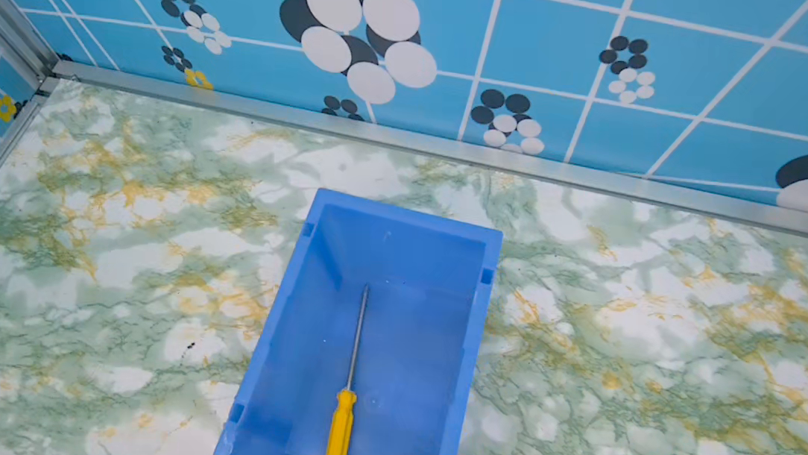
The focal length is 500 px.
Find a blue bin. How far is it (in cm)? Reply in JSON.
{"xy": [288, 335], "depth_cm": 38.4}
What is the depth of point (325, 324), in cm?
45.5
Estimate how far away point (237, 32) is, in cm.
52.9
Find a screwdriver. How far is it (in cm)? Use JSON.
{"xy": [346, 400], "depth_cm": 42.2}
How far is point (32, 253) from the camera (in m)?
0.522
